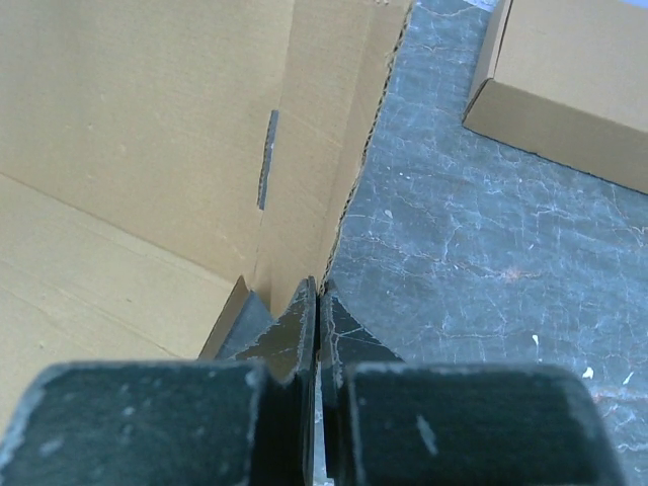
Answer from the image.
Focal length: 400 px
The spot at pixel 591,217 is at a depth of 15in.
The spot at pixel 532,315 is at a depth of 13in.
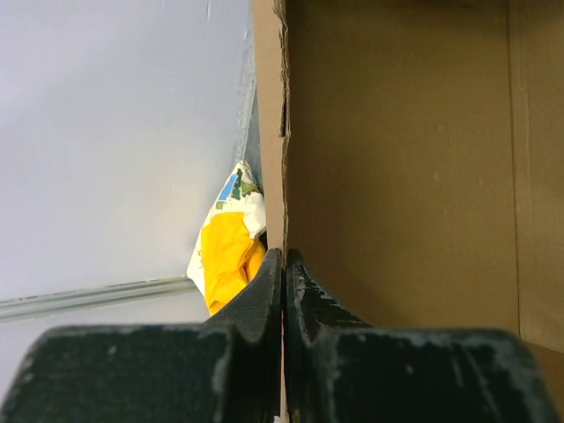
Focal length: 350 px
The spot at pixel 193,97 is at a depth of 24in.
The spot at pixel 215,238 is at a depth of 25in.
